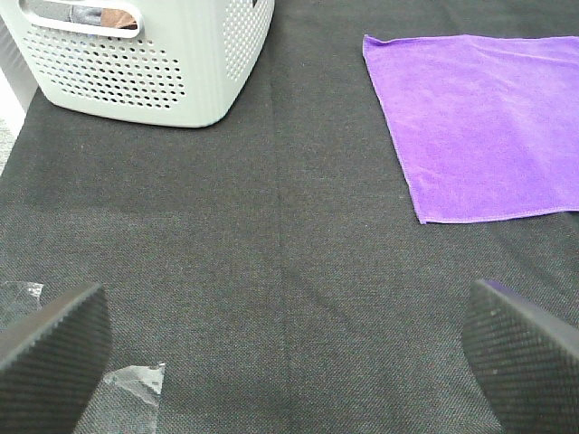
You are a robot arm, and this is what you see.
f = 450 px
[request] How far back from the lens is the surface at (51, 337)? (in cm) Format: JSON
[reply] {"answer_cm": 9.2}
[request] Check which of the surface at (533, 349) and the surface at (566, 198) is farther from the camera. Format: JSON
[reply] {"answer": "surface at (566, 198)"}
[request] What depth does the camera see the surface at (318, 156) at? (in cm) Format: JSON
[reply] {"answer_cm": 49.6}
[request] Between the surface at (318, 156) and the surface at (287, 14), what's the distance? (in cm) Format: JSON
[reply] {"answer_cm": 29.6}
[request] What depth does the camera see the surface at (72, 349) at? (in cm) Format: JSON
[reply] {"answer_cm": 10.0}
